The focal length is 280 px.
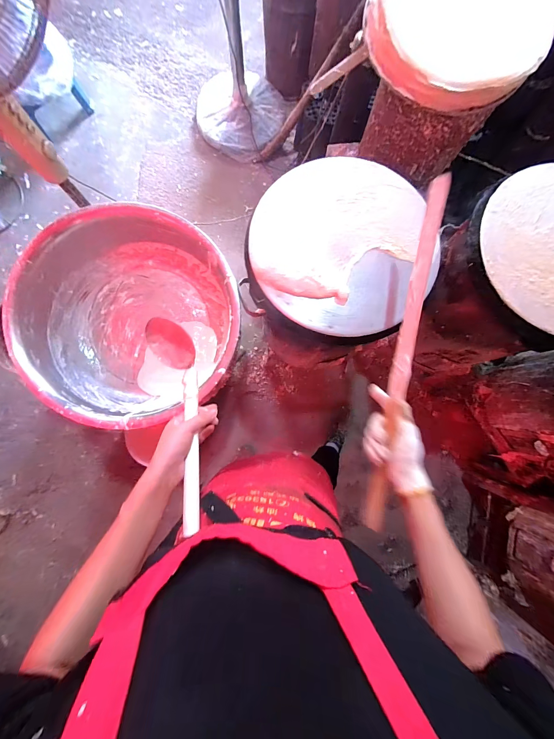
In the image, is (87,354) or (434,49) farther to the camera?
(87,354)

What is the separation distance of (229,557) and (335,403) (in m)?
1.157

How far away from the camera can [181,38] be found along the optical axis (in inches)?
63.51

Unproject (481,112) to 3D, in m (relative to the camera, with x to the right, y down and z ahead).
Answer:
(0.463, -0.580, 0.638)

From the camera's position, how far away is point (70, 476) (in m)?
1.255

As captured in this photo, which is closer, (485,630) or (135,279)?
(485,630)

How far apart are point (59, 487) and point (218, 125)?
6.209ft

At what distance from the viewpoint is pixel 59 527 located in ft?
4.017

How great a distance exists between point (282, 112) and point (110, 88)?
0.949 meters

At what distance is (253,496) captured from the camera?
0.458m

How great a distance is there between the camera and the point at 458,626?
0.333 metres

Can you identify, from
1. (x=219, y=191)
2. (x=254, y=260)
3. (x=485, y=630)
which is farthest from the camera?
(x=219, y=191)

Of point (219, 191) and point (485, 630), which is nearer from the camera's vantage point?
point (485, 630)

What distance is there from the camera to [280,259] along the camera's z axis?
53.8 cm

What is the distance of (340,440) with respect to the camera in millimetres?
1214

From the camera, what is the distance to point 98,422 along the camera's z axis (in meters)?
0.640

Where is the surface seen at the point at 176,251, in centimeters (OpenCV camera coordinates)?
(-27.9, -32.8, 78.6)

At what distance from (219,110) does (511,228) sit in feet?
5.087

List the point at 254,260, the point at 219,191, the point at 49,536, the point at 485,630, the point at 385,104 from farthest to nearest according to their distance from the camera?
the point at 219,191 → the point at 49,536 → the point at 385,104 → the point at 254,260 → the point at 485,630

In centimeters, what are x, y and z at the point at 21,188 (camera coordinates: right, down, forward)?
(-126.4, -89.3, 139.4)

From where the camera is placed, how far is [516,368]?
94.9 centimetres

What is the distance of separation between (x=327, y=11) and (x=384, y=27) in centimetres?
85.0

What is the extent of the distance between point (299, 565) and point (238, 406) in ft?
3.614
